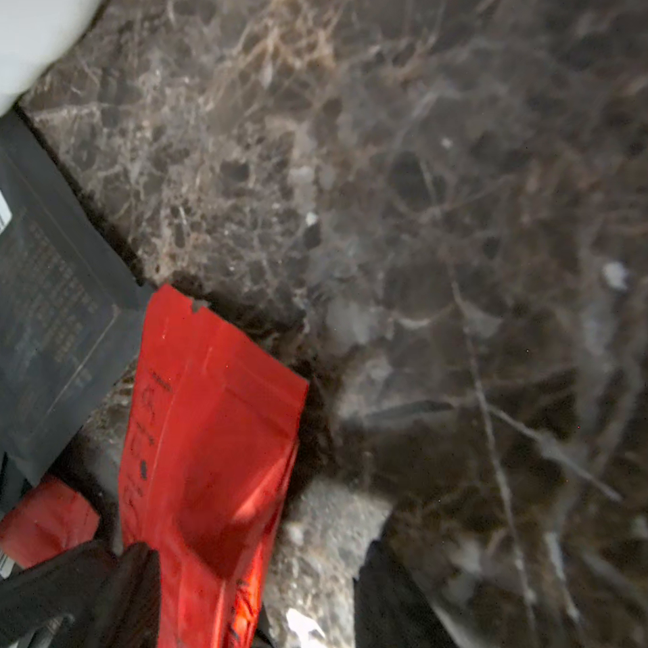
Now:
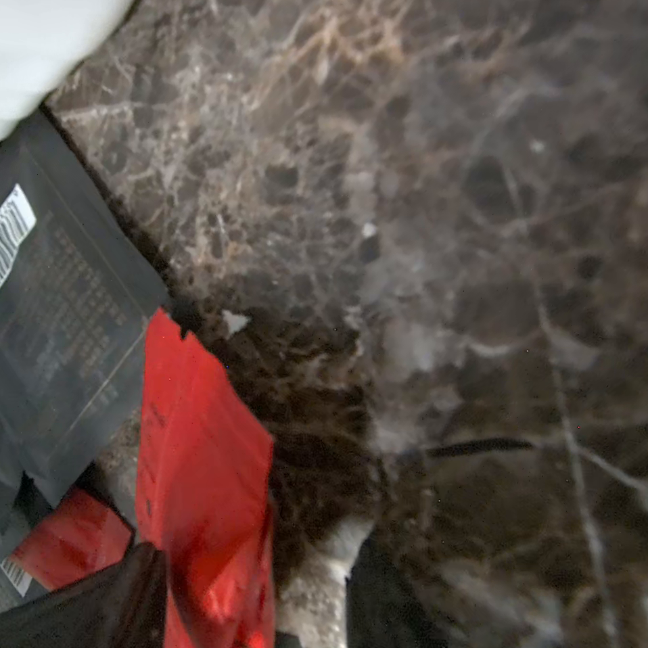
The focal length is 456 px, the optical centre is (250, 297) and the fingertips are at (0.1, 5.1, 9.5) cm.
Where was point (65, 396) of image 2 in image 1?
[43, 381]
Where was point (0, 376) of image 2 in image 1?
out of view
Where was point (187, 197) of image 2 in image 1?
[152, 192]
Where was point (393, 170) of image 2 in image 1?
[330, 164]
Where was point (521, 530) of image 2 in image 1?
[445, 482]
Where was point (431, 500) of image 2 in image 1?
[370, 460]
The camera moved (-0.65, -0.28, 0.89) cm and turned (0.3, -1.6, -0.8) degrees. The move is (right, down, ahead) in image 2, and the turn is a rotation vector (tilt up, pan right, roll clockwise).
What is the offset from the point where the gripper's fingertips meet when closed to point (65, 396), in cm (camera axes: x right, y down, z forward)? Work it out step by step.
In image 1: (43, 381)
Lens distortion: small
With the camera's turn undone = (43, 381) rotated by (-0.3, 1.6, 0.8) degrees = (57, 380)
Parallax in y = 380 − 396 = -16 px
Pixels from centre = 380 − 297 = 83 px
Depth = (focal length × move down − pixels from centre × move ahead) / parallax = (456 × (-0.28) − 83 × 0.89) / (-16) = (-127.68 − 73.87) / (-16) = -201.55 / (-16) = 12.6 cm
Right of the camera = (x − centre x) × depth / focal length = (65 − 250) × 12.6 / 456 = -5.1 cm
Down from the camera = (y − centre y) × depth / focal length = (396 − 297) × 12.6 / 456 = 2.7 cm
From the fingertips = (right, down, depth) − fingertips = (-5.1, 2.7, 12.6) − (0.1, 5.1, 9.5) = (-5.2, -2.4, 3.1) cm
If I closed now, would that point be between the fingertips? no
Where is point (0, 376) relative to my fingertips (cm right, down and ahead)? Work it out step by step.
In image 1: out of view, so can't triangulate
Depth ≈ 14.6 cm
Right of the camera = (x − centre x) × depth / focal length = (0 − 250) × 14.6 / 456 = -8.0 cm
Down from the camera = (y − centre y) × depth / focal length = (376 − 297) × 14.6 / 456 = 2.5 cm
From the fingertips = (right, down, depth) − fingertips = (-8.0, 2.5, 14.6) − (0.1, 5.1, 9.5) = (-8.1, -2.6, 5.1) cm
If I closed now, would that point be between the fingertips? no
